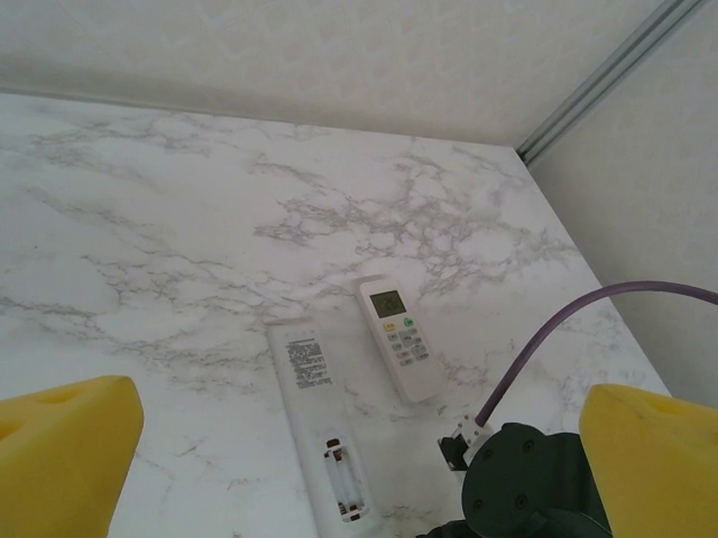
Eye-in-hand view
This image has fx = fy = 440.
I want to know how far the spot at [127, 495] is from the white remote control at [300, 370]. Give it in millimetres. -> 149 millimeters
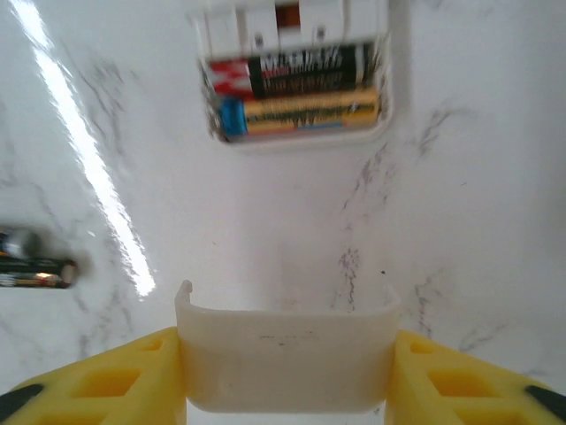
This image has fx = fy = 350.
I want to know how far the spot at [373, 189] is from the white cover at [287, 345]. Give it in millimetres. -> 58 millimeters
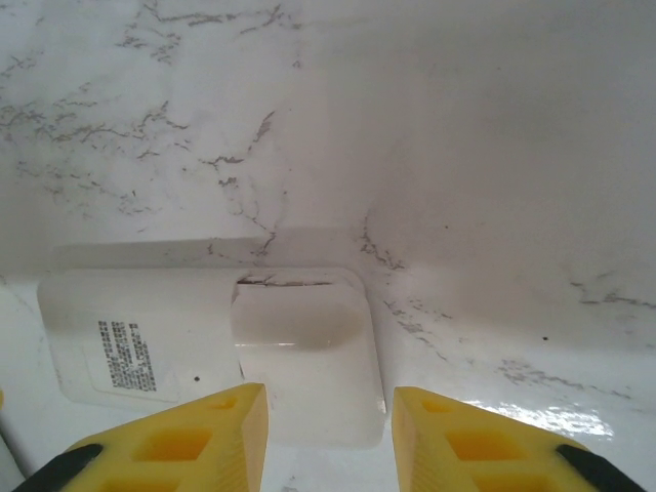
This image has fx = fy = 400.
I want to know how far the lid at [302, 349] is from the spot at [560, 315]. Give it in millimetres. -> 69 millimeters
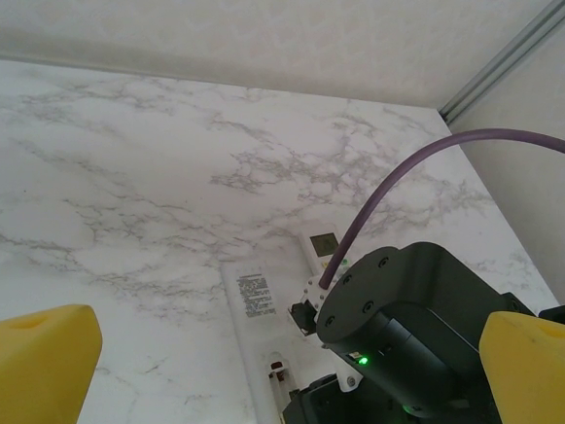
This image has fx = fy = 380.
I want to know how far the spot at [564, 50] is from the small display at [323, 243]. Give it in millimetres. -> 593 millimeters
